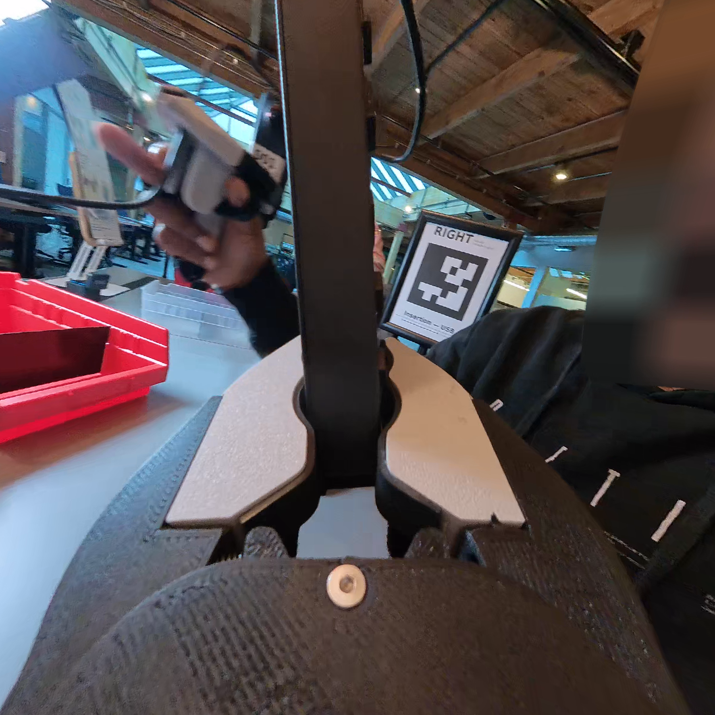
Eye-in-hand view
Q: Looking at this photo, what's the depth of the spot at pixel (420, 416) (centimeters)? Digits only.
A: 9
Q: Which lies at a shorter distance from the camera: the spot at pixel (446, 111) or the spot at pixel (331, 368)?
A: spot at pixel (331, 368)
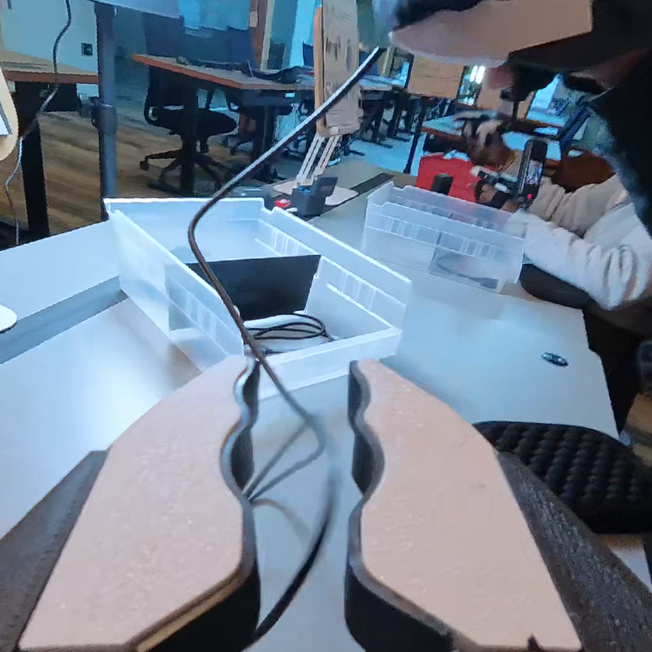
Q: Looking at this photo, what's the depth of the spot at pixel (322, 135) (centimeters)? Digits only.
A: 122
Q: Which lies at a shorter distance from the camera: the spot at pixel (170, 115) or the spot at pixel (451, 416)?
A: spot at pixel (451, 416)
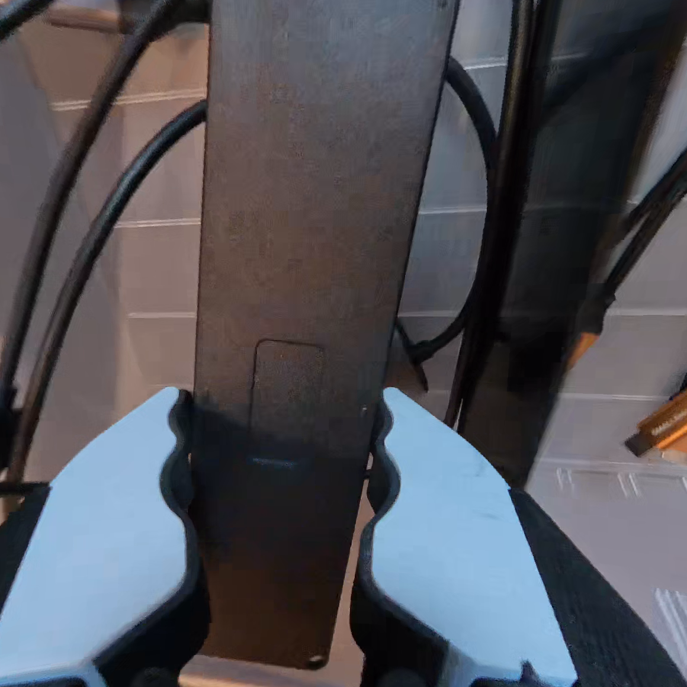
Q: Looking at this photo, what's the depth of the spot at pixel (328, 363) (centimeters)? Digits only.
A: 11
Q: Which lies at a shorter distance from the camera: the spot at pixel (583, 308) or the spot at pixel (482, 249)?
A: spot at pixel (583, 308)
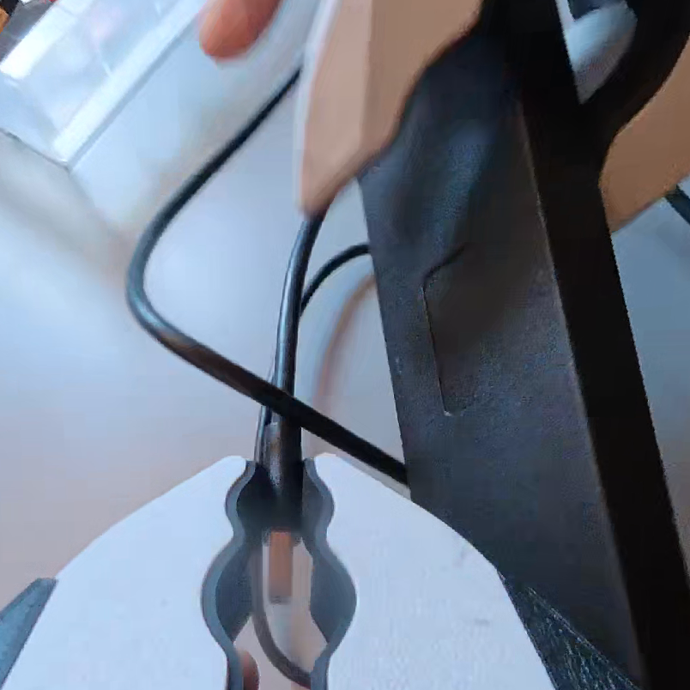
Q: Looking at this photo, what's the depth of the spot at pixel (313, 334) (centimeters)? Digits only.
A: 25
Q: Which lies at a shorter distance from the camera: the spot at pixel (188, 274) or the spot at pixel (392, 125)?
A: spot at pixel (392, 125)
